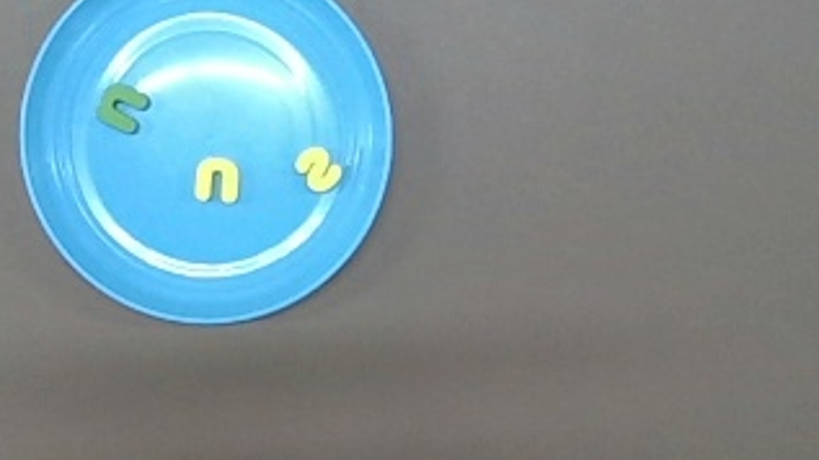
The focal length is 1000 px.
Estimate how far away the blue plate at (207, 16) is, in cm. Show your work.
Physical span: about 20.0 cm
Edges: (19, 138), (393, 138)
Apparent span = 393 - 19 = 374 px
Depth = focal length * physical span / apparent span = 1000 * 20.0 / 374 = 53.5 cm
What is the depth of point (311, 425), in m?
0.572
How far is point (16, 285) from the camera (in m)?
0.566
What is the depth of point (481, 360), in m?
0.566
